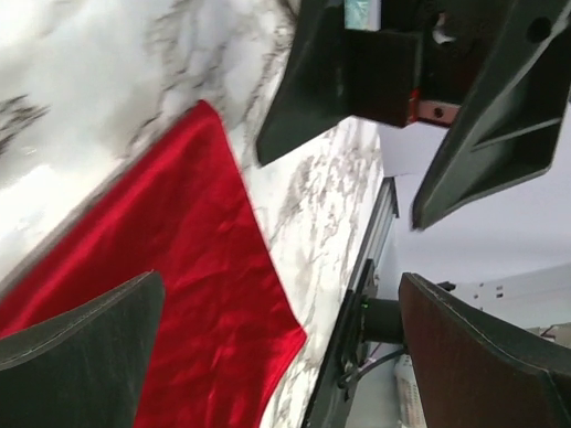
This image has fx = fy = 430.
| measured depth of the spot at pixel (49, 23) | 0.178 m |
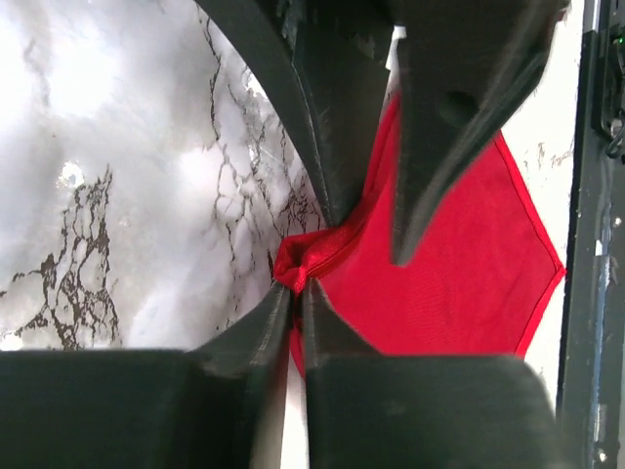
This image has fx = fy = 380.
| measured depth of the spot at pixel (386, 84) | 0.133 m |
